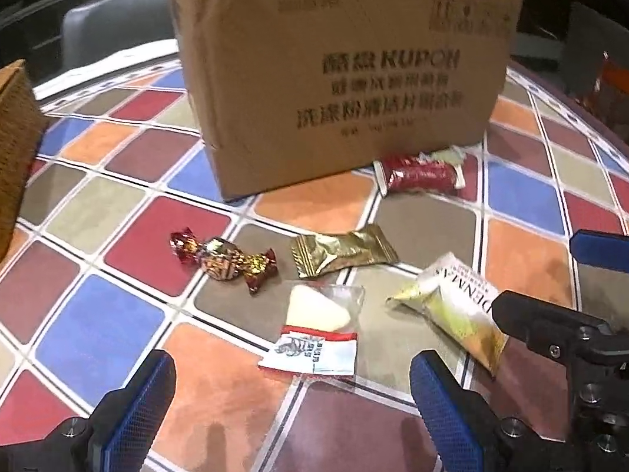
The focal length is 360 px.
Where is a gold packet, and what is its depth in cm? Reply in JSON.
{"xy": [318, 253], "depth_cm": 19.8}
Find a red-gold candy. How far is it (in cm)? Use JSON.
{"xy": [216, 255], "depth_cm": 18.8}
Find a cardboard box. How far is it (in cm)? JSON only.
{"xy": [327, 58], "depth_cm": 17.5}
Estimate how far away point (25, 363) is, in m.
0.17
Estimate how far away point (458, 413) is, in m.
0.08
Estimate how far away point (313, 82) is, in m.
0.18
